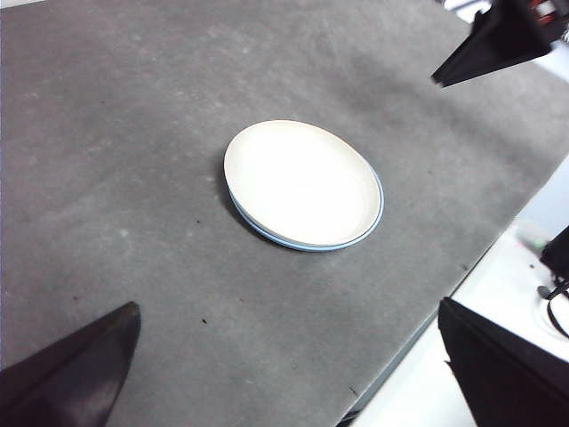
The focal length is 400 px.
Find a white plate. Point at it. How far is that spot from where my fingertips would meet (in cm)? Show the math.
Where the fingertips would meet: pixel (294, 310), depth ≈ 12.3 cm
White plate: pixel (303, 183), depth ≈ 52.4 cm
Forward = object depth - fingertip depth = 52.4 - 12.3 = 40.1 cm
Right of the fingertips ≈ 1.5 cm
Down from the fingertips ≈ -6.9 cm
Distance = √(forward² + right² + down²) = √(40.1² + 1.5² + (-6.9)²) = 40.7 cm
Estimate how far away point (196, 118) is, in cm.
58.0
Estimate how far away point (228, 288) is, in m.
0.426
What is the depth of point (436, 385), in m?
0.408
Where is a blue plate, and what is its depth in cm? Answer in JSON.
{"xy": [307, 249], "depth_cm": 45.8}
